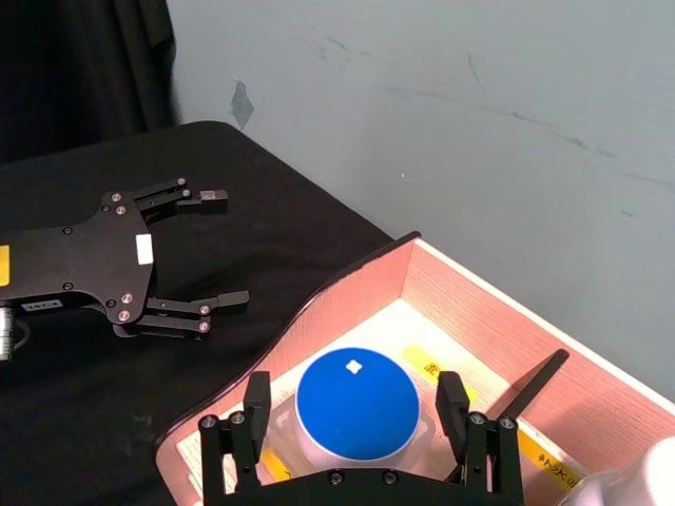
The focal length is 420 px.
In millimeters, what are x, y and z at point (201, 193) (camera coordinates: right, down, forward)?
(-88, -40, 275)

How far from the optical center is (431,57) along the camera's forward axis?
1.213ft

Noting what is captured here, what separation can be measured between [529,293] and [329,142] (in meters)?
0.297

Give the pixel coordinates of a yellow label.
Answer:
(432,369)

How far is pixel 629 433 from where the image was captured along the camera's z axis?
20.4 centimetres

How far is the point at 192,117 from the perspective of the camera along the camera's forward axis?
82.9 centimetres

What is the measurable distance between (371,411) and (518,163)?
266mm

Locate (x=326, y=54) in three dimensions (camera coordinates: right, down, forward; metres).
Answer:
(-0.009, -0.227, 0.470)

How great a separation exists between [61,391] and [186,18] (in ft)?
2.054

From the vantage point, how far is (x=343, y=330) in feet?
0.884

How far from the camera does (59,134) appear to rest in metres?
0.804

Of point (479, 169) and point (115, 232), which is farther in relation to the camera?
point (479, 169)

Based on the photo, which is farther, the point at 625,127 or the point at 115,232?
the point at 625,127

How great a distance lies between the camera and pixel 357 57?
1.433 ft

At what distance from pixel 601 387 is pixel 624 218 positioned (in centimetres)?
15.3

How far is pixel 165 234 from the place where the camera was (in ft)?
1.537

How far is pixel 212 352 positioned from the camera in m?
0.353

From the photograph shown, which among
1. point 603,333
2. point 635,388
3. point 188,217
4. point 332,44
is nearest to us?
point 635,388
